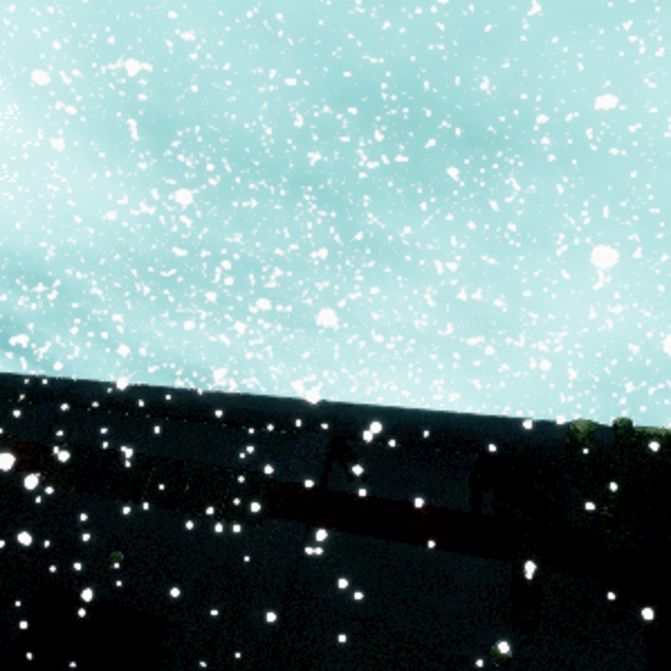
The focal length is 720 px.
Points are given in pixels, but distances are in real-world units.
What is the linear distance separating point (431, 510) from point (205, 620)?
22.0 feet

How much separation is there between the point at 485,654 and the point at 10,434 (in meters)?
18.3

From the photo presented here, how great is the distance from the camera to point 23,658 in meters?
22.2

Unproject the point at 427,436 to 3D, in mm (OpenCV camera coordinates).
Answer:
(2427, 2610, 19524)

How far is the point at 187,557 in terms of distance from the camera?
2111 centimetres

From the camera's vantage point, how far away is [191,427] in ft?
76.4

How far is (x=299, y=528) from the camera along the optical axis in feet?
65.1

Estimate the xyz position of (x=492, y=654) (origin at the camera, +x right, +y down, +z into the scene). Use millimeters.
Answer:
(3399, 6823, 16566)

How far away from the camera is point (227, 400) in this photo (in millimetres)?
22913

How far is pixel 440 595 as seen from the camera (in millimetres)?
17732

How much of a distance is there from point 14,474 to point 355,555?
42.7 feet

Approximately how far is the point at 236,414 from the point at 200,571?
4476 mm

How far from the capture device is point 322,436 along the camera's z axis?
20.9 meters

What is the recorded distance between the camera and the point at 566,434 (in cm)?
1799

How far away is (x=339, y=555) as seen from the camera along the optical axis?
1925cm

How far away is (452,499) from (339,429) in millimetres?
3768

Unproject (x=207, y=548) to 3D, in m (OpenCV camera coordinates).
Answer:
(-3.59, 5.86, 20.96)

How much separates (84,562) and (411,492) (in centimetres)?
1041
